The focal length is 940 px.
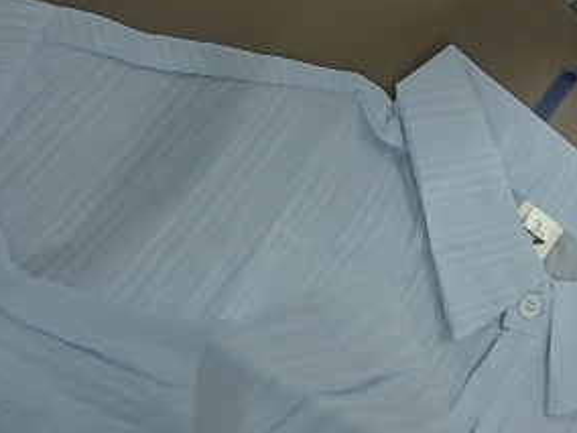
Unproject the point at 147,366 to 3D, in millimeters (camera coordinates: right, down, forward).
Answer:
(-55, 59, 384)

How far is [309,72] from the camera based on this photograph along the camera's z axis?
42.4cm

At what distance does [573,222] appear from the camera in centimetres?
45.9

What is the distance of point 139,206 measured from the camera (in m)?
0.393

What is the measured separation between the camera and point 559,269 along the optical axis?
1.499ft

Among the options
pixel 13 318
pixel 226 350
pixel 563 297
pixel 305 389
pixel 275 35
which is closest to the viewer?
pixel 305 389

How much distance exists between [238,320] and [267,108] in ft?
0.303

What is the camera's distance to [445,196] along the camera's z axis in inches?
17.10

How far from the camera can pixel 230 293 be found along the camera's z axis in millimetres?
400

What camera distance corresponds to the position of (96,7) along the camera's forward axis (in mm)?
399

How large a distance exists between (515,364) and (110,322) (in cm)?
18.8

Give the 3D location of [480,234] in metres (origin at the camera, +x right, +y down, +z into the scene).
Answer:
(0.091, 0.009, 0.441)

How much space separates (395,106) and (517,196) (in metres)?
0.076

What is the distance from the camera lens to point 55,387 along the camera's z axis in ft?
1.221

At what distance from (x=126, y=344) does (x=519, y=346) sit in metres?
0.182

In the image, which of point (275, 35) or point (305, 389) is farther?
point (275, 35)

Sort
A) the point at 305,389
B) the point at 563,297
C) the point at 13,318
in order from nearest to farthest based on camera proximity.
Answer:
the point at 305,389 → the point at 13,318 → the point at 563,297

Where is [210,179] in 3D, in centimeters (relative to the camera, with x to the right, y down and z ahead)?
(-3.3, -1.6, 40.4)

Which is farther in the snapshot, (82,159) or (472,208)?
(472,208)

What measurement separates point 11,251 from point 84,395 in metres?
0.062

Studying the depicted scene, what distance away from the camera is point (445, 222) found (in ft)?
1.425

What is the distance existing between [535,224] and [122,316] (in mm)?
201

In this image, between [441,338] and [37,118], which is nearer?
[37,118]
